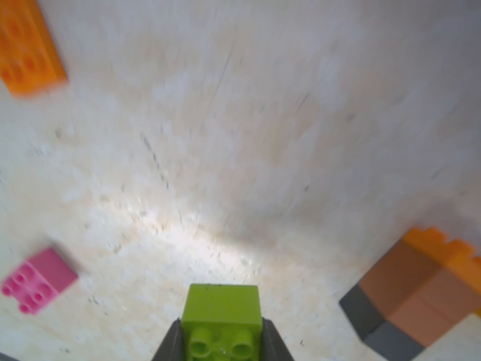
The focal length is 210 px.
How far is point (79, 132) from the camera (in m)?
0.134
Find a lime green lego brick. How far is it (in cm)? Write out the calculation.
Location: (223, 317)
Edge pixels: (184, 332), (261, 334)
Apparent size = sqrt((261 - 184)^2 + (334 - 332)^2) = 77 px
Actual size ≈ 2.9 cm
Depth = focal length * actual size / apparent size = 210 * 2.9 / 77 = 7.9 cm
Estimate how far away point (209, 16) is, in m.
0.112
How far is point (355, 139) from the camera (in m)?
0.121
